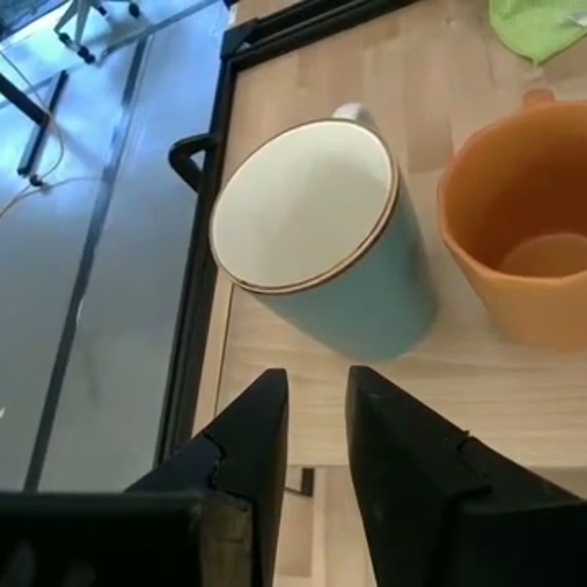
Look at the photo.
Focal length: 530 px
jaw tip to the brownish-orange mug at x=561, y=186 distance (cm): 21
